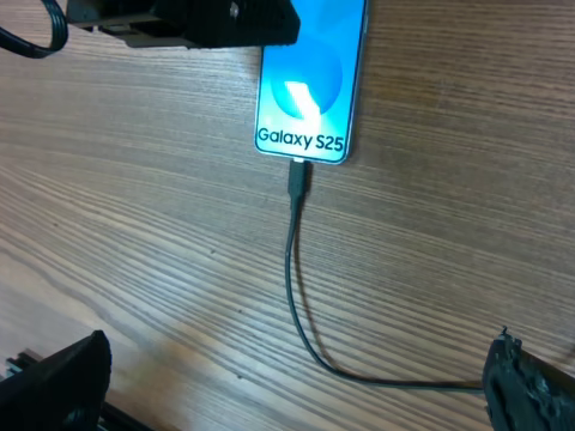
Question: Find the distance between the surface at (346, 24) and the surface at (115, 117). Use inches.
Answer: 8.6 inches

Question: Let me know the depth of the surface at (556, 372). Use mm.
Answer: 72 millimetres

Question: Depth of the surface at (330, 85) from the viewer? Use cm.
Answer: 24.3 centimetres

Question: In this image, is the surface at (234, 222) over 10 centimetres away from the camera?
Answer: yes

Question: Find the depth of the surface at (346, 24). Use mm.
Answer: 232 millimetres

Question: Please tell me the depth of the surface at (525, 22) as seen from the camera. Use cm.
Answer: 19.9 centimetres

